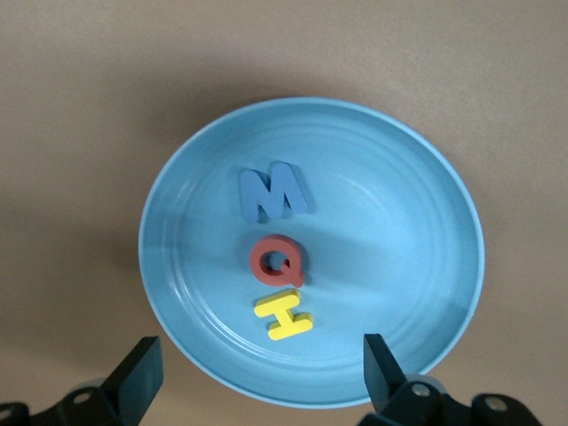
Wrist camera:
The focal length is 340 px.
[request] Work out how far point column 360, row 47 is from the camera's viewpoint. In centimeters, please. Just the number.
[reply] 18.0
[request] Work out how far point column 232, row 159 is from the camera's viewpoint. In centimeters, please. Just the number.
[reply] 19.9
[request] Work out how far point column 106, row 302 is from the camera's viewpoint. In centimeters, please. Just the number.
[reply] 25.0
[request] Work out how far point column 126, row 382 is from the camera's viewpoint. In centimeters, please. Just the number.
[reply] 11.6
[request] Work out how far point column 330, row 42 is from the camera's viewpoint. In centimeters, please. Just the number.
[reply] 18.0
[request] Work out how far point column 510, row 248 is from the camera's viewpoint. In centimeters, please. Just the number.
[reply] 20.4
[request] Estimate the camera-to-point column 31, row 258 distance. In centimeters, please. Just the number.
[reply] 24.4
